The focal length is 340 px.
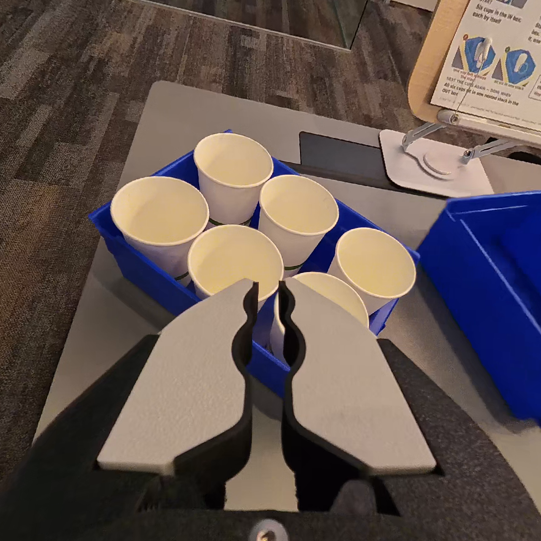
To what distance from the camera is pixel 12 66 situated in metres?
1.771

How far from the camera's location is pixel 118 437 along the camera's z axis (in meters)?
0.065

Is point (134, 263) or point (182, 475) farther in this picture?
point (134, 263)

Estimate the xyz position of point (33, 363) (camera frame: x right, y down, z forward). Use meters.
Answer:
(-0.693, 0.277, 0.979)

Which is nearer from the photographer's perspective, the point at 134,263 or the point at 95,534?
the point at 95,534

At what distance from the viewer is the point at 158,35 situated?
2.254m

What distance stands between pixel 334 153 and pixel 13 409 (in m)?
1.043

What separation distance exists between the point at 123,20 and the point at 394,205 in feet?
8.097

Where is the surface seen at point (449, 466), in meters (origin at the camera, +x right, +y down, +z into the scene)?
(0.034, 0.037, 0.060)

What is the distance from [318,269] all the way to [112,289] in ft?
0.865

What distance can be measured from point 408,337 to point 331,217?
0.196 meters

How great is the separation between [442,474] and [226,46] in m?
2.753

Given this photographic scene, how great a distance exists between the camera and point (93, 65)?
1923mm

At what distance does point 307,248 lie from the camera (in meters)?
0.387

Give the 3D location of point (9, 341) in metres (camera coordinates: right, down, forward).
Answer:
(-0.779, 0.216, 1.002)

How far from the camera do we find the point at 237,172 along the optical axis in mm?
429

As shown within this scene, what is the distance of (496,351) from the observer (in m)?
0.415

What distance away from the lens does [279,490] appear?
12.13 inches

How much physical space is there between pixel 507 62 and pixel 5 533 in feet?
2.142

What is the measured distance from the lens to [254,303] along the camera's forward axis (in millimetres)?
123
